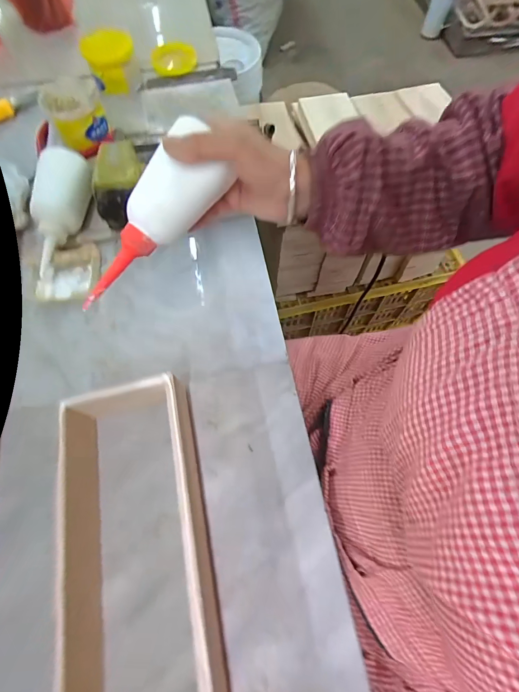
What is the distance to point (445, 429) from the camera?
15.6cm

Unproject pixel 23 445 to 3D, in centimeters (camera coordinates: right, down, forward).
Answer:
(-23.8, 10.0, 32.9)

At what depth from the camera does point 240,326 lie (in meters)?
0.384

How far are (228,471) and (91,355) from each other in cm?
20.1

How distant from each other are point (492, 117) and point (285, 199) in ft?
0.551

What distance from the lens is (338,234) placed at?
11.48 inches

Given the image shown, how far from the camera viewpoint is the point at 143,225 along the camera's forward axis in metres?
0.271

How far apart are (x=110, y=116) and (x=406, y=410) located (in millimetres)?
596

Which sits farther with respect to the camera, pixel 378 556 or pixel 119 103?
pixel 119 103

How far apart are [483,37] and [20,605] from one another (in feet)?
8.735

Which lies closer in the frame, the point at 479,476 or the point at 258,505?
the point at 479,476

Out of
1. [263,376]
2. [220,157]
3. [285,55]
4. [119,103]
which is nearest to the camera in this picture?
[220,157]

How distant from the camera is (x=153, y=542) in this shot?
284mm

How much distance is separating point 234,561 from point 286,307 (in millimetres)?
625

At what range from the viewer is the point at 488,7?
62.27 inches

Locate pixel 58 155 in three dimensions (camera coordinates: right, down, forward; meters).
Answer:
(-0.245, -0.232, 0.398)

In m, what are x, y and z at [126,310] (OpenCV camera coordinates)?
(-0.159, -0.042, 0.390)

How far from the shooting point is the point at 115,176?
378mm

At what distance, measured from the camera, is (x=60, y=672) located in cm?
21.3

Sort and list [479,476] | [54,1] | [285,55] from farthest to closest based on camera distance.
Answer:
[285,55], [54,1], [479,476]

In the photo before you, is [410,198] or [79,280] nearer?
[410,198]

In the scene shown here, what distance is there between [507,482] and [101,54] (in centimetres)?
71.1

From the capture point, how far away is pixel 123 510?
0.294m
